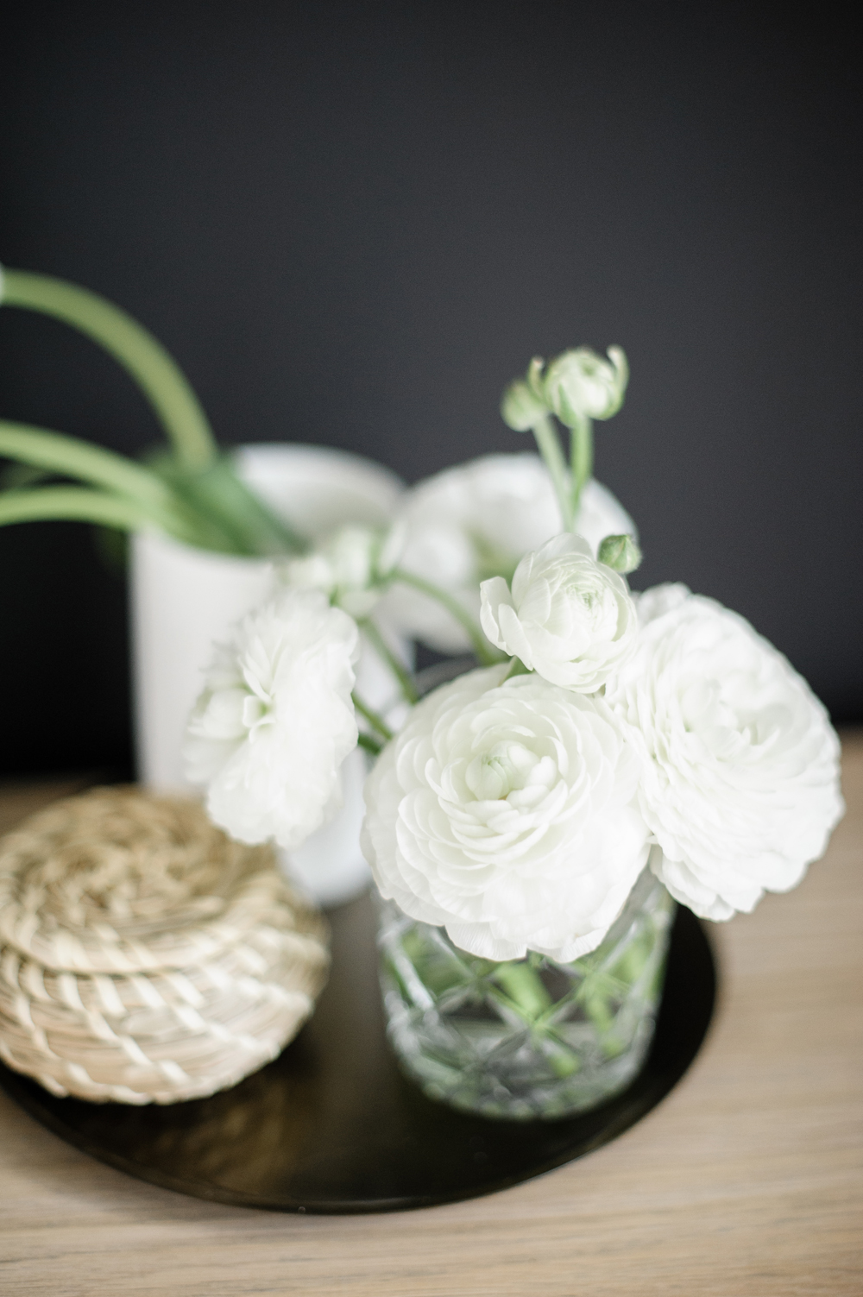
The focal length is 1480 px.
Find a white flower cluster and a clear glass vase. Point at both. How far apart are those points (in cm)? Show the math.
White flower cluster: pixel (525, 727), depth ≈ 35.1 cm
Clear glass vase: pixel (525, 1013), depth ≈ 42.0 cm
Gap in the image plane ≈ 8.5 cm
Depth gap = 42.0 − 35.1 = 6.9 cm
Distance = √(gap in the image plane² + depth gap²) = √(8.5² + 6.9²) = 10.9 cm
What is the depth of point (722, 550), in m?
0.62
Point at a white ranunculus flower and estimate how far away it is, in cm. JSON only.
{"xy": [726, 753], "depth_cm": 36.0}
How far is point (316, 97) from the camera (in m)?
0.54
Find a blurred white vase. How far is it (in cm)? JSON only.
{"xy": [219, 601], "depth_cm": 48.1}
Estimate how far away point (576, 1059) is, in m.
0.43
